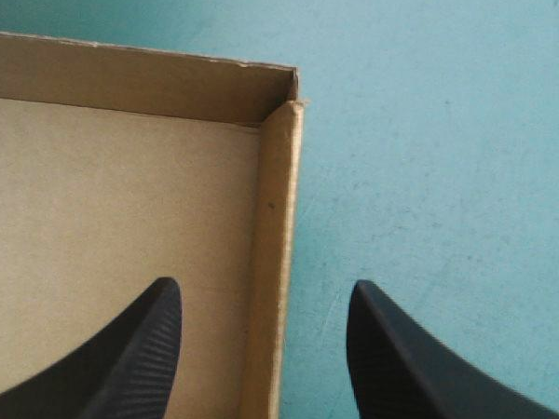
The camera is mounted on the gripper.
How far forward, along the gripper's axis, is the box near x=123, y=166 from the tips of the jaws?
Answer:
Projected onto the approach axis, the distance from the fingertips to the box near x=123, y=166 comes to 5.6 in.
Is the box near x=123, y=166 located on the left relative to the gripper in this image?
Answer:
Yes.
